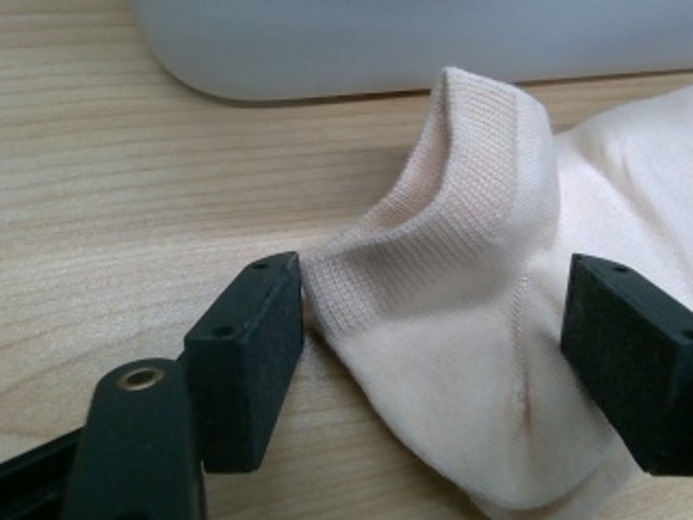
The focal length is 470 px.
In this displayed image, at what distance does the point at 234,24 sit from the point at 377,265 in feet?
0.231

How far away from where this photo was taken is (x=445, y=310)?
9.6cm

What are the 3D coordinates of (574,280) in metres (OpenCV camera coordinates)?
(0.046, 0.004, 0.091)

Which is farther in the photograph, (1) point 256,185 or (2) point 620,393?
(1) point 256,185

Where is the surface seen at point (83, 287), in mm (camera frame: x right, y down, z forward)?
(-58, 6, 111)

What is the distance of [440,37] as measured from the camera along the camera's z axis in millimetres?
133

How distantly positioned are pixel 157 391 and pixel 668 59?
0.207 metres

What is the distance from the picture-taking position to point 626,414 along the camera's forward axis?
0.075m

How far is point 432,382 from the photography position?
0.300ft

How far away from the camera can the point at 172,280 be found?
0.373 ft

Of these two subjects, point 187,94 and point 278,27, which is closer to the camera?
point 278,27

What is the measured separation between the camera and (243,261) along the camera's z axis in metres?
0.118

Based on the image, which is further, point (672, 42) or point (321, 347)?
point (672, 42)

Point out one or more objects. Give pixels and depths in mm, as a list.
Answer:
- sock [473,269]: 92 mm

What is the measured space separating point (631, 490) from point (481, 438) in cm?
3.2

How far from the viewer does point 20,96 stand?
13.4 cm

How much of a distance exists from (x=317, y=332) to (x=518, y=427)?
0.145 feet

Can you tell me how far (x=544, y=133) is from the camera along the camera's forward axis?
99 millimetres
